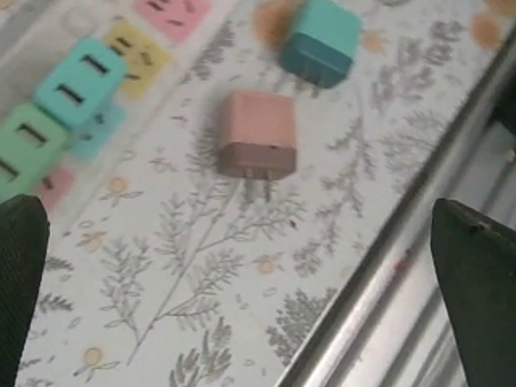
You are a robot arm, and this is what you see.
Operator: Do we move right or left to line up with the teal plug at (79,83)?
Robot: Left
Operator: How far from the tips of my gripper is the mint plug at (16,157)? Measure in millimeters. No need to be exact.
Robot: 140mm
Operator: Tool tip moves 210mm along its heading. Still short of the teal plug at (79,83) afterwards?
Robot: No
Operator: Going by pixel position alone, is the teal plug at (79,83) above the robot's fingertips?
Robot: Yes
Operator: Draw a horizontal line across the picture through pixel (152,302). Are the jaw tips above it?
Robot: Yes
